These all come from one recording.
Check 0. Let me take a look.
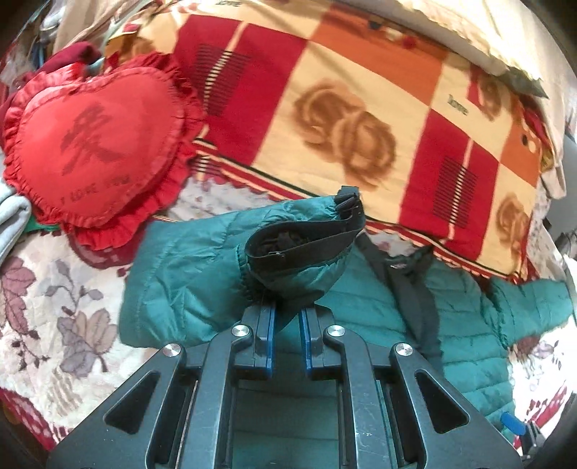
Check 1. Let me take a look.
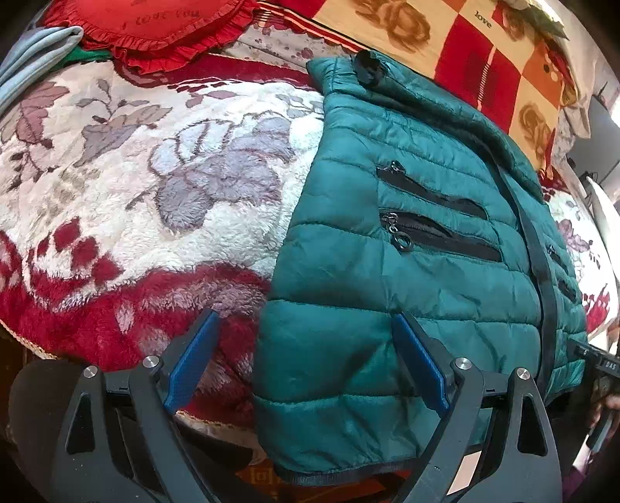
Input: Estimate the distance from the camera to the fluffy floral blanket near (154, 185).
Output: 14.7 cm.
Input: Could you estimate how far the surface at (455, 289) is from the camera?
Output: Looks like 12.3 cm.
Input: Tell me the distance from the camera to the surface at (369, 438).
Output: About 8.1 cm from the camera.
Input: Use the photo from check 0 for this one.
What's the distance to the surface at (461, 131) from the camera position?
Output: Maybe 33.0 cm.
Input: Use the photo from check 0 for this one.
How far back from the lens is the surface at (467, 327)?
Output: The depth is 26.3 cm.
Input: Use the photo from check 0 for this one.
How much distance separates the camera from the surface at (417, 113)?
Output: Estimated at 32.9 cm.
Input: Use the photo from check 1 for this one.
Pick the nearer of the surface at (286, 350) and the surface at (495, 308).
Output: Pretty sure it's the surface at (286, 350).
